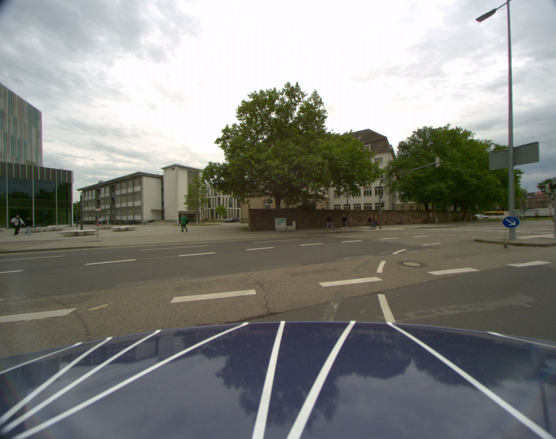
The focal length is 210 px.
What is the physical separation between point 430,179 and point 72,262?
40.4 meters

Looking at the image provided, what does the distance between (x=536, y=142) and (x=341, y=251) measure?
34.8 feet

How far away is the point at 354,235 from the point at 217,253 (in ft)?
35.0

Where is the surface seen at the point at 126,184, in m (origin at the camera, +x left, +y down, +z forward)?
(35.69, -8.32, 49.93)

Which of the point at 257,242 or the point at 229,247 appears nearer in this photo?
the point at 229,247

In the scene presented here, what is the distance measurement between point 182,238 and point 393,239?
15.4 metres

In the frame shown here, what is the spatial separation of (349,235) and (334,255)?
8.81 m

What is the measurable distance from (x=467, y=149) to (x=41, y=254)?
52449 millimetres

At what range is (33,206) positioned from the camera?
34251mm

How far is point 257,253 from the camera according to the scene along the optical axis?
9356 millimetres

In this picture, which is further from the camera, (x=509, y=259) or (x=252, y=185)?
(x=252, y=185)

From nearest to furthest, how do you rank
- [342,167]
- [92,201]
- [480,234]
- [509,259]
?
[509,259] → [480,234] → [342,167] → [92,201]

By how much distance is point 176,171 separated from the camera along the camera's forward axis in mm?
45007

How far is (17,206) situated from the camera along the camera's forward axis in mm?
32925

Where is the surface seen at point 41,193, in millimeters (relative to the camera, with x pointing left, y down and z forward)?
(38683, -4319, 34971)

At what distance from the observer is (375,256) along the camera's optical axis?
7495 mm

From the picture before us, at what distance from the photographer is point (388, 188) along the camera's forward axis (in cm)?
4293

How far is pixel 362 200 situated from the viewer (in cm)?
4609

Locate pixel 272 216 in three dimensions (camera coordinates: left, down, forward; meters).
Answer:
(0.58, -0.31, 22.13)

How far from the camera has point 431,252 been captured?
776 centimetres

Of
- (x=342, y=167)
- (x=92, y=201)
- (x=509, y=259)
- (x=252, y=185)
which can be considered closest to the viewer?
(x=509, y=259)

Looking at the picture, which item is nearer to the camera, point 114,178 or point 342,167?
point 342,167

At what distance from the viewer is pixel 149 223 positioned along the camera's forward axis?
43.7 meters
